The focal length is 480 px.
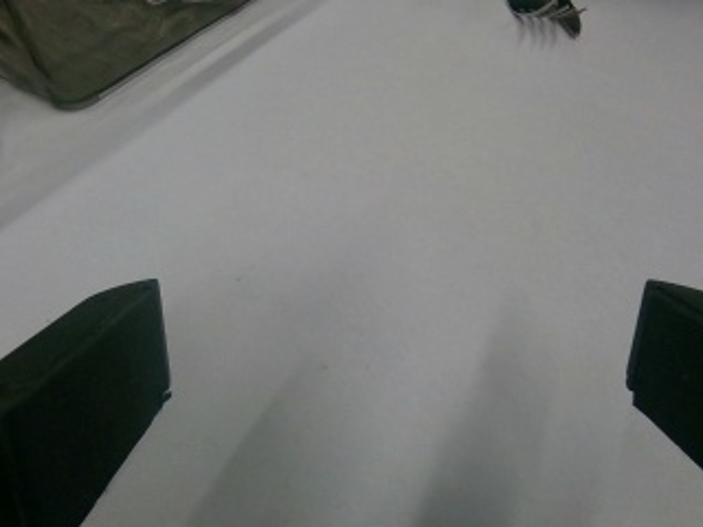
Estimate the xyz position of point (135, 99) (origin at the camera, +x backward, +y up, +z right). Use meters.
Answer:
(-0.197, 0.068, -0.090)

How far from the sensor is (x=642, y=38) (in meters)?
0.262

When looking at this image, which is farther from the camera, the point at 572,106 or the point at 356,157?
the point at 572,106

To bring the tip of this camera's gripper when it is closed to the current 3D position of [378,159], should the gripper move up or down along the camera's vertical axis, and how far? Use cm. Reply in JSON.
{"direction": "up", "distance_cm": 4.8}

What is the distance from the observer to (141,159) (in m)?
0.177

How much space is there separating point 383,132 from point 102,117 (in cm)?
11.3

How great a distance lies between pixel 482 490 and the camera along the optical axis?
4.52 inches

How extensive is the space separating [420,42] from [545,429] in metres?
0.195

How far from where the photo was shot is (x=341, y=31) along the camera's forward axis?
0.797 ft

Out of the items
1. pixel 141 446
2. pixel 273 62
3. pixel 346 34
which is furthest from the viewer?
pixel 346 34

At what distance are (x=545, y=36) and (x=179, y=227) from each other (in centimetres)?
22.0

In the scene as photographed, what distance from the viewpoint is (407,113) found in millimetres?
205

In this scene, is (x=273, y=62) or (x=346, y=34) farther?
(x=346, y=34)

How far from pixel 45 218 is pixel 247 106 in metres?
0.088

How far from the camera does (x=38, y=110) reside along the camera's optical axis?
19.0cm

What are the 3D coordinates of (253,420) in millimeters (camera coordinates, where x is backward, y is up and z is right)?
(-122, -40, -25)

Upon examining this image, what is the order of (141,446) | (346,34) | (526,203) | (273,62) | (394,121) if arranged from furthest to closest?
(346,34), (273,62), (394,121), (526,203), (141,446)

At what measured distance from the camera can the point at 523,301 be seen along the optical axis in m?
0.150

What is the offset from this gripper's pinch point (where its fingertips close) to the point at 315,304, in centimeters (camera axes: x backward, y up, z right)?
(-3.0, -0.5, -2.1)

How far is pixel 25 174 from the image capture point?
0.168 metres

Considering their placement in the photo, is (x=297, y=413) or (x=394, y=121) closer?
(x=297, y=413)

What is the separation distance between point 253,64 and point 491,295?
15.1cm

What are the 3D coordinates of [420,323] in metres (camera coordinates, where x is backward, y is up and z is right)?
(-0.142, -0.018, 0.021)

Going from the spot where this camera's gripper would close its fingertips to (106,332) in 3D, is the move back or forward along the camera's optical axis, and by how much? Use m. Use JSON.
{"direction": "back", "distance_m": 0.043}

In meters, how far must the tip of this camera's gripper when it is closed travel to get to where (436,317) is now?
0.035

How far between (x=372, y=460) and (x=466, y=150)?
127 millimetres

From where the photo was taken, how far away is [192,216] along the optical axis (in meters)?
0.162
